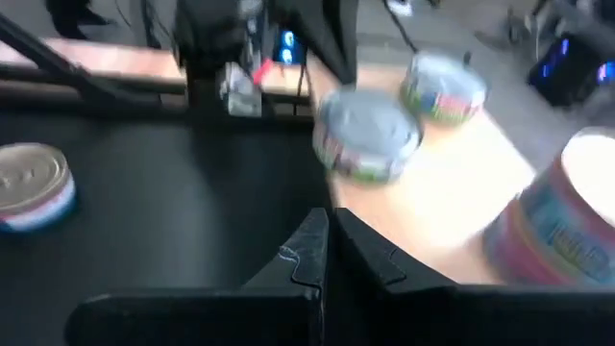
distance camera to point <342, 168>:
24.0 cm
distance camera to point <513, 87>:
259.5 cm
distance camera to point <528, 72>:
288.3 cm
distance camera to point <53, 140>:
39.8 cm
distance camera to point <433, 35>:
307.3 cm
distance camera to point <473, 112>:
31.6 cm
